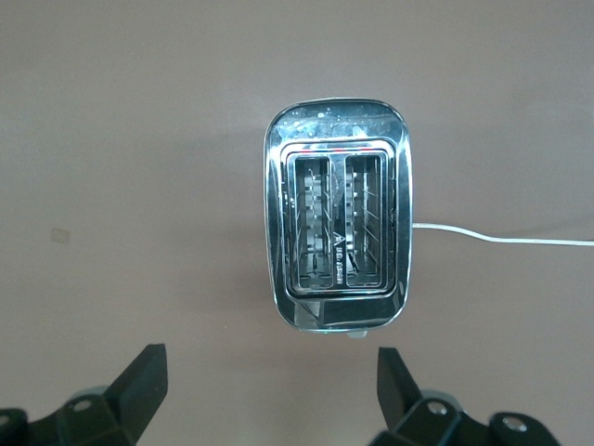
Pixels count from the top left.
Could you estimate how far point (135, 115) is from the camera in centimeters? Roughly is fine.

54 cm

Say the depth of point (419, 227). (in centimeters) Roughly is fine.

56 cm

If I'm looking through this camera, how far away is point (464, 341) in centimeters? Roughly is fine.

59 cm

